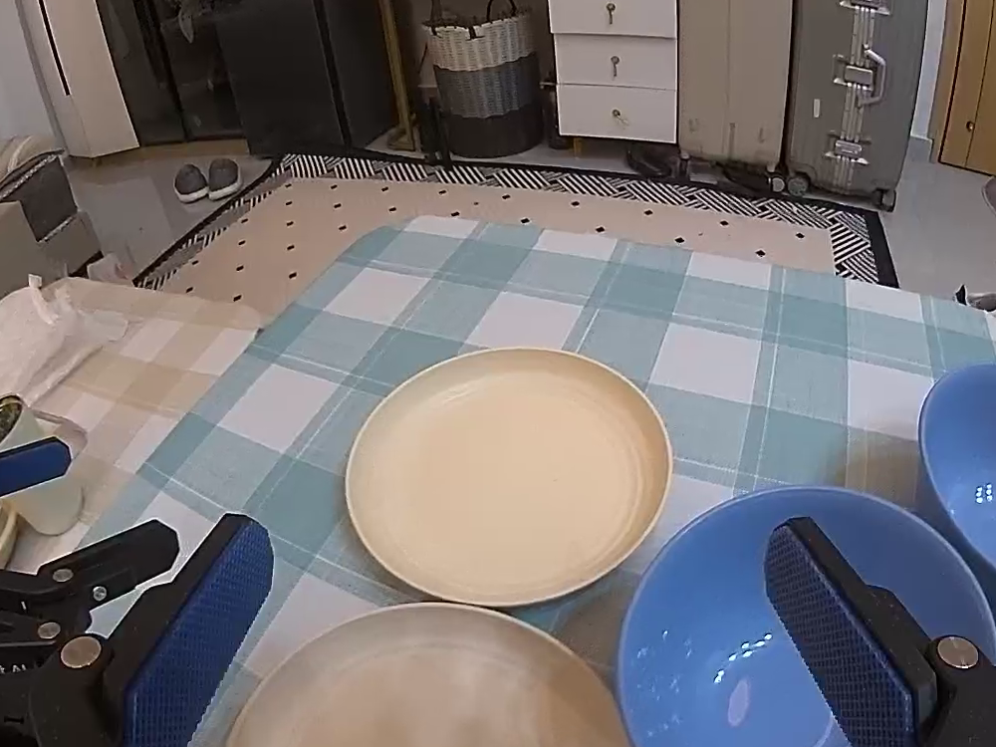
Prompt: Hey, how wide's the large cream plate near x=509, y=475?
a: 0.11 m b: 0.22 m
Response: b

Prompt: Could you work out the distance between the large cream plate near x=509, y=475 and the blue-and-white check cloth near x=775, y=376?
a: 0.11 m b: 0.24 m
Response: b

